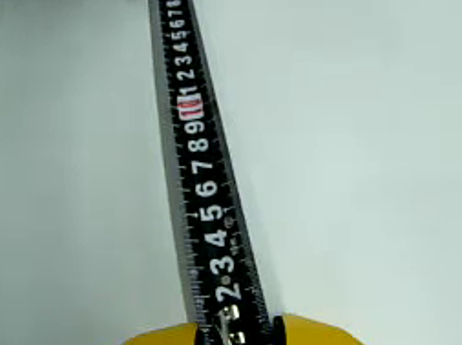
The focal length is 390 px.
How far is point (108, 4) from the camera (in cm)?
23.4
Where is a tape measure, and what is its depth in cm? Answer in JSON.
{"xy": [218, 260], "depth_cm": 13.1}
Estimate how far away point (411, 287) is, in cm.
13.0
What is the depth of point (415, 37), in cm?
20.2
